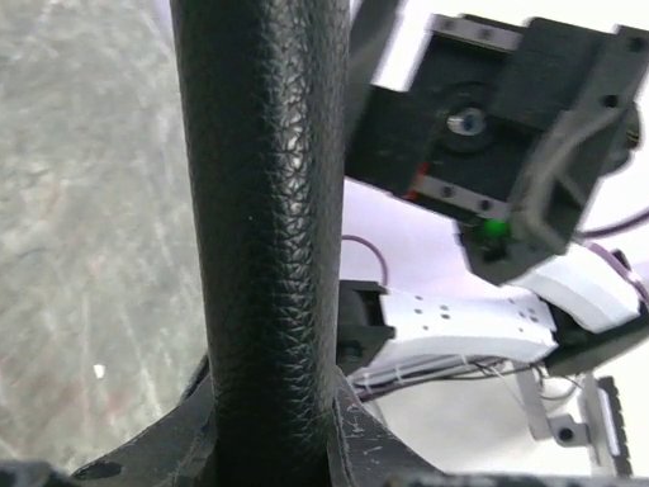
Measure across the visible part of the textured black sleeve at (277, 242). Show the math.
Physical size ≈ 1.9 cm
Opposite edges: (198, 242), (339, 242)
Size in pixels = 339 - 198 = 141 px
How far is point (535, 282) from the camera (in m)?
0.476
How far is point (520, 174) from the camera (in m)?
0.269
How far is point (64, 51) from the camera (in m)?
0.456
